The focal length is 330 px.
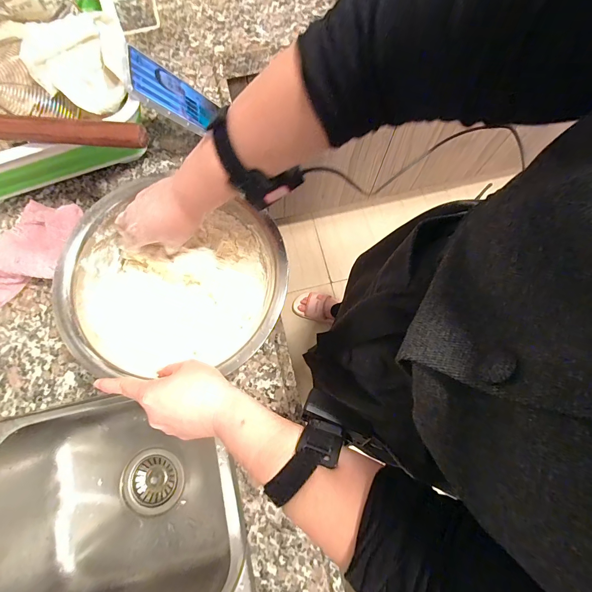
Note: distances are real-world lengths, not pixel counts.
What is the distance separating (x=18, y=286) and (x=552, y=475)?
0.63m

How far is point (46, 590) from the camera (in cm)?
48.7

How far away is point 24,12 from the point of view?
465 millimetres

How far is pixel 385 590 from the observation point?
0.22 metres

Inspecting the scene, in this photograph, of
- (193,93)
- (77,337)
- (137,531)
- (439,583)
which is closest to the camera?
(439,583)

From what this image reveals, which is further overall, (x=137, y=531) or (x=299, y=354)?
(x=299, y=354)

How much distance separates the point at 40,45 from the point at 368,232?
1.20 meters

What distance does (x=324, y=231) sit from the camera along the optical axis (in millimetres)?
1420

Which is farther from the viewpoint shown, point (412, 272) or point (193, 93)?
point (193, 93)

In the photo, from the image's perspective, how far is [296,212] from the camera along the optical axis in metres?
1.43

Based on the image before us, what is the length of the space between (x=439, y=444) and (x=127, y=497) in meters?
0.60

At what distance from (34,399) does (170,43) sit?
2.149 ft

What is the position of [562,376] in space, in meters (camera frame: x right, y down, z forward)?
(0.120, 0.036, 0.147)

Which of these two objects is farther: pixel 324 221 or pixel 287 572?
pixel 324 221

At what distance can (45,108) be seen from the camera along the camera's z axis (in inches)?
17.78

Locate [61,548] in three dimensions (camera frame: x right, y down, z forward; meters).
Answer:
(-0.380, 0.410, 0.532)

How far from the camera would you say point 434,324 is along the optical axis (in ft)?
0.69

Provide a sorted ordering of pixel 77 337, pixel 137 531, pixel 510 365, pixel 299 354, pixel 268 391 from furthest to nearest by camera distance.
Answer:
1. pixel 299 354
2. pixel 137 531
3. pixel 268 391
4. pixel 77 337
5. pixel 510 365

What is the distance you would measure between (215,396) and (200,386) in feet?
0.07

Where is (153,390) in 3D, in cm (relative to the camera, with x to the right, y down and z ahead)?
(-14.1, 9.4, 32.4)

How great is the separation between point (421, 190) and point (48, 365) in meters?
1.41

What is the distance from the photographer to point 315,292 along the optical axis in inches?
51.77

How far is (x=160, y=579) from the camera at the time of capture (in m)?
0.52
